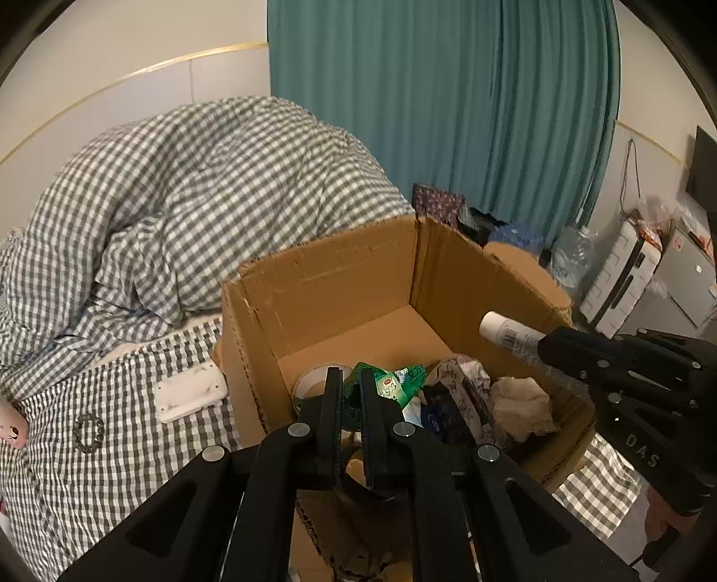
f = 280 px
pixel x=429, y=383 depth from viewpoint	28.3 cm.
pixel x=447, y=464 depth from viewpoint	6.2 cm.
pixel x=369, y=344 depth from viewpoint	36.2 cm.
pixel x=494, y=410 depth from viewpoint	21.3 cm.
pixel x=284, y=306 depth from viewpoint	30.2 cm.
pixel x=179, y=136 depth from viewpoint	30.0 cm.
